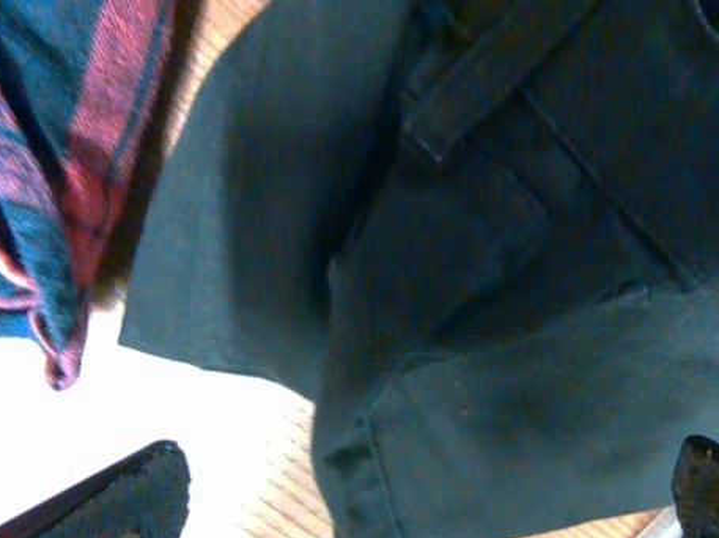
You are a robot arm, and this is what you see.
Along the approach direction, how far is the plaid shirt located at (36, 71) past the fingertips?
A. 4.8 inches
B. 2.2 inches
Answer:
B
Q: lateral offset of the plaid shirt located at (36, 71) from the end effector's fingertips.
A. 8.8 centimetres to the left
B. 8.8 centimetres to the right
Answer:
A
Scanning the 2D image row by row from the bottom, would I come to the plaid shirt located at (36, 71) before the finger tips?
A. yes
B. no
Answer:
B
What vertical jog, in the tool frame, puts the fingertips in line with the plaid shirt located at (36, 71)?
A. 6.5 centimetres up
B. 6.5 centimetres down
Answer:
A
